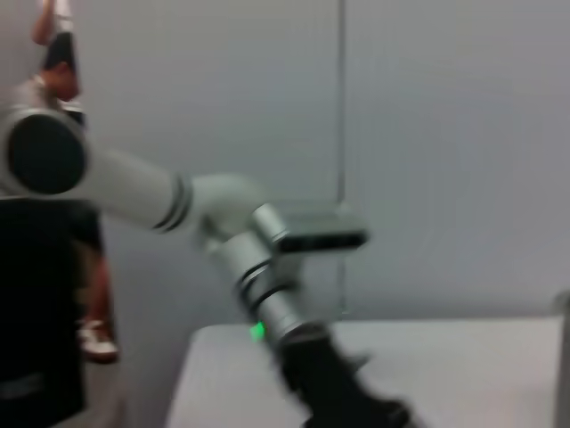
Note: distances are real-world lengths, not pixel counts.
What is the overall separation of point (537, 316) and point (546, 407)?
11.53 inches

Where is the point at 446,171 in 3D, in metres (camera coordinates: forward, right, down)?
(0.780, 0.225, -0.065)

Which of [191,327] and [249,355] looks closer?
[249,355]

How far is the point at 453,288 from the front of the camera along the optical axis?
83.7 cm

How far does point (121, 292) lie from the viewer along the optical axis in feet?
2.836

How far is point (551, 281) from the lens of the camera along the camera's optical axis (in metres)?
0.823

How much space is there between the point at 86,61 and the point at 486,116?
0.560 meters

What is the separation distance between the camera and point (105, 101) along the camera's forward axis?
77.1 cm

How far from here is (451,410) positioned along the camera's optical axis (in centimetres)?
58.0

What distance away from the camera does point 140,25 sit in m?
0.739

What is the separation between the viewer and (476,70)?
73.8 cm

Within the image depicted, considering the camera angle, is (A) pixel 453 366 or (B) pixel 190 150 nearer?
(A) pixel 453 366

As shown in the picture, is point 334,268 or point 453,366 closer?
point 453,366

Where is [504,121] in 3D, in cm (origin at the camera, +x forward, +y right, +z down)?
(75.5, 29.7, -13.2)

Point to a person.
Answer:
(62, 78)

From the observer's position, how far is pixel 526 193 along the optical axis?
30.85 inches

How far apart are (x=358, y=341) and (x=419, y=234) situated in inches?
7.66

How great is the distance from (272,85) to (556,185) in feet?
1.404
